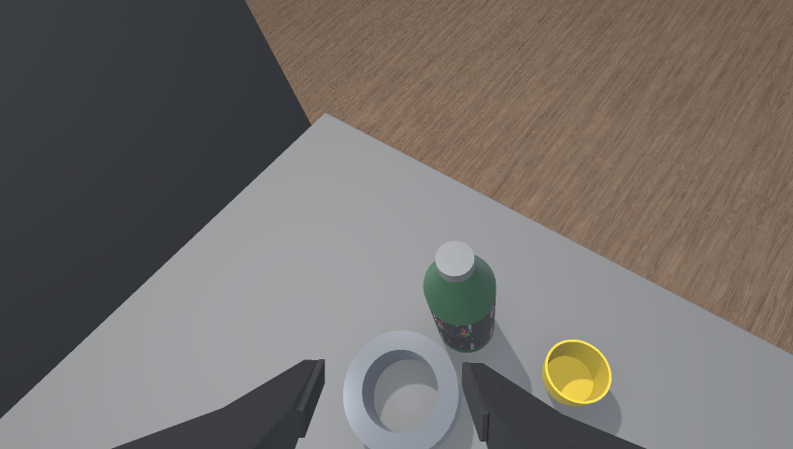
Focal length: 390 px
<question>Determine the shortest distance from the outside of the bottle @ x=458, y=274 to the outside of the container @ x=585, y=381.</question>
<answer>5.7 cm</answer>
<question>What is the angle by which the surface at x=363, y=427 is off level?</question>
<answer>0 degrees</answer>
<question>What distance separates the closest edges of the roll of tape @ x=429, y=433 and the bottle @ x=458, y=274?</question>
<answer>1.2 cm</answer>
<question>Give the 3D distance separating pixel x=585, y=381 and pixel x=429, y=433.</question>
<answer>16.8 cm</answer>
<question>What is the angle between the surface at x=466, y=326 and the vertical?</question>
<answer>0 degrees</answer>
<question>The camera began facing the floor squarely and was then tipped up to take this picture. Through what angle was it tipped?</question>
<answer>33 degrees</answer>
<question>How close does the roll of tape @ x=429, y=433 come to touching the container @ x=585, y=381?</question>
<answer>8.2 cm</answer>
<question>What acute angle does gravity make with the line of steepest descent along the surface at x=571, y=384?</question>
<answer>90 degrees</answer>
